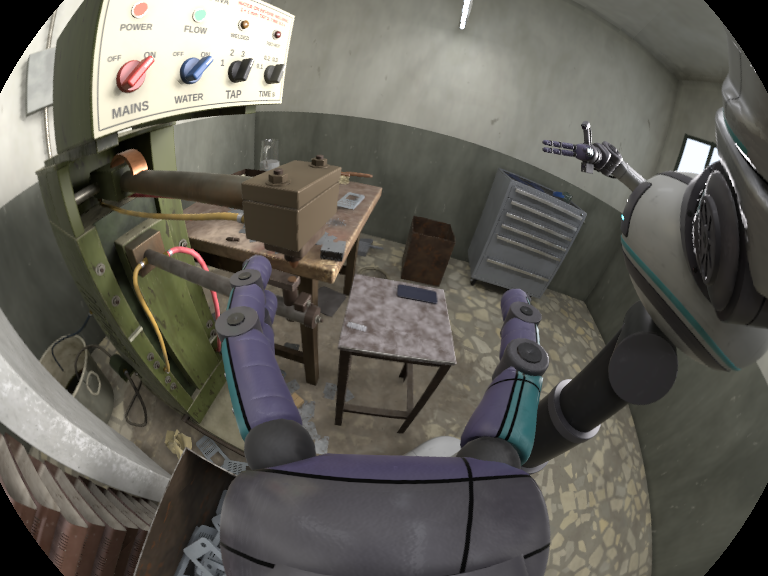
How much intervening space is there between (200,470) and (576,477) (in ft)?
5.68

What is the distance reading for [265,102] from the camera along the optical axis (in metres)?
0.35

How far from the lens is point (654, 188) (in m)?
0.14

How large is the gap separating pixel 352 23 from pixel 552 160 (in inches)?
79.63

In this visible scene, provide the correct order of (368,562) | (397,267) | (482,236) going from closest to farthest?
(368,562)
(482,236)
(397,267)

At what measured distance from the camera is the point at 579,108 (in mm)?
1327

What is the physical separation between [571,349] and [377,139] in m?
2.40

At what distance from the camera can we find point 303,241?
11.03 inches

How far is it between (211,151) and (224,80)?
2.00 metres

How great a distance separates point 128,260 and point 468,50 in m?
2.34

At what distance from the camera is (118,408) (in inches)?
29.19

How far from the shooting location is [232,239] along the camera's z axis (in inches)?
28.92

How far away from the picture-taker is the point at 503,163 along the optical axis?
1820 millimetres

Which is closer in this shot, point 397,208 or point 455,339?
point 455,339

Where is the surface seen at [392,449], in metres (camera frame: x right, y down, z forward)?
(0.039, 0.737, 1.027)

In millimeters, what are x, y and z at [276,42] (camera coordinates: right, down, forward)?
(-191, -437, 285)

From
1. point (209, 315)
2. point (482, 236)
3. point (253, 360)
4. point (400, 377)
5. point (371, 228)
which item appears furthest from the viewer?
point (371, 228)

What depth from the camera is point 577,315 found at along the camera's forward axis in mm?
2129

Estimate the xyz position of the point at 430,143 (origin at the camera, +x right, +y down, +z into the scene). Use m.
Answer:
(0.379, -1.179, 1.870)

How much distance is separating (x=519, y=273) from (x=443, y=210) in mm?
859

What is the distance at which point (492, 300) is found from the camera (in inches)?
80.50

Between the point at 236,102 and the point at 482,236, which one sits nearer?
the point at 236,102

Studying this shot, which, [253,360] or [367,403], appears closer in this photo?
[253,360]
